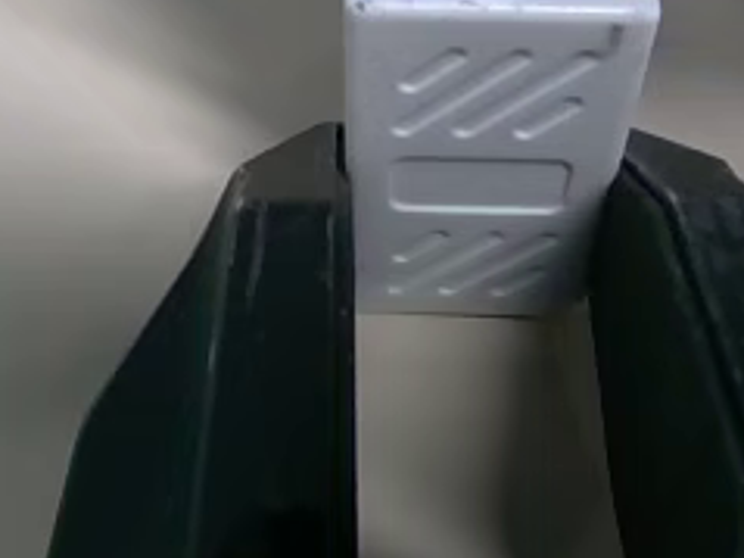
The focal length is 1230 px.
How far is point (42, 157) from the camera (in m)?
0.109
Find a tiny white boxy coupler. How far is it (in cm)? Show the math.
Location: (490, 113)
Opposite edges: (347, 81), (642, 81)
Span in the image = 642 − 347 = 295 px
Actual span ≈ 1.9 cm
Depth = focal length × actual span ÷ span in the image = 1230 × 1.9 ÷ 295 = 7.9 cm
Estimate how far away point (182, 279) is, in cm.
7.6
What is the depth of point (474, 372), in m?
0.096
